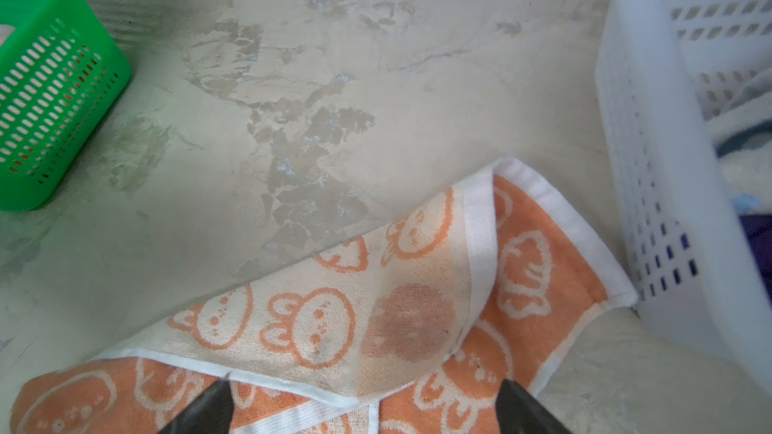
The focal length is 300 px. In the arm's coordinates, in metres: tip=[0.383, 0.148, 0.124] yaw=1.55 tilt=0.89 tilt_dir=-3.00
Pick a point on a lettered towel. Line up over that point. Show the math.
Lettered towel: at (469, 276)
Spot straight below the gripper: (392, 387)
Offset right in the picture ≈ 0.053 m
Offset up in the picture ≈ 0.058 m
Picture right, in the arm's axes = (cos(yaw), sin(yaw)) = (cos(1.55), sin(1.55)) = (0.021, 1.000)
Picture up, in the arm's axes = (-sin(yaw), cos(yaw)) = (-1.000, 0.021)
Move = offset right × picture right + offset up × picture up = 0.053 × (0.021, 1.000) + 0.058 × (-1.000, 0.021) = (-0.057, 0.054) m
New position = tip + move = (0.383, 0.148) + (-0.057, 0.054) = (0.326, 0.202) m
Length of the move = √((-0.057)² + 0.054²) = 0.079 m
Lined up to begin with (within 0.02 m)? 0.079 ≥ 0.02, so no
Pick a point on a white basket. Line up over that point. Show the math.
White basket: at (664, 164)
Spot straight below the gripper: (392, 387)
Offset right in the picture ≈ 0.111 m
Offset up in the picture ≈ 0.071 m
Picture right, in the arm's axes = (cos(yaw), sin(yaw)) = (cos(1.55), sin(1.55)) = (0.021, 1.000)
Picture up, in the arm's axes = (-sin(yaw), cos(yaw)) = (-1.000, 0.021)
Move = offset right × picture right + offset up × picture up = 0.111 × (0.021, 1.000) + 0.071 × (-1.000, 0.021) = (-0.069, 0.112) m
New position = tip + move = (0.383, 0.148) + (-0.069, 0.112) = (0.314, 0.260) m
Length of the move = √((-0.069)² + 0.112²) = 0.132 m
Lined up to begin with (within 0.02 m)? 0.132 ≥ 0.02, so no
